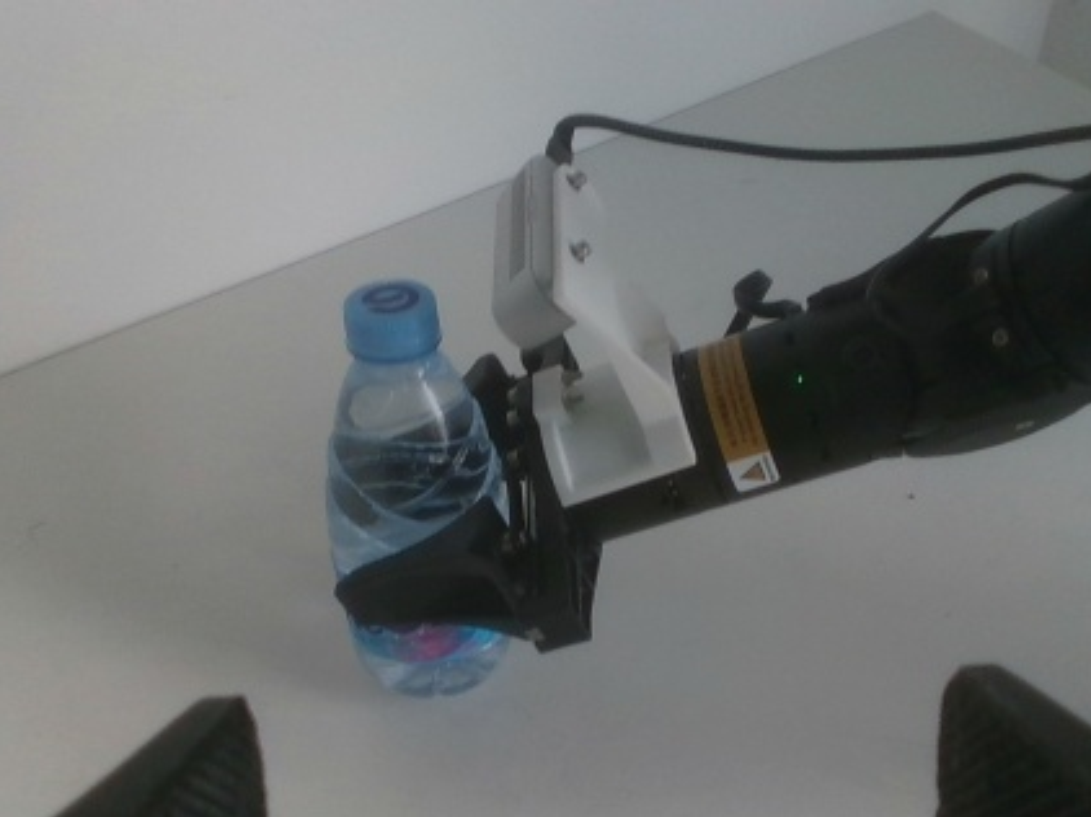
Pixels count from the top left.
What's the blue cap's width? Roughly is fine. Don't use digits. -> Twenty-nine millimetres.
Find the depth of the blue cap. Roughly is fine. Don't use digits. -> Three hundred ninety-two millimetres.
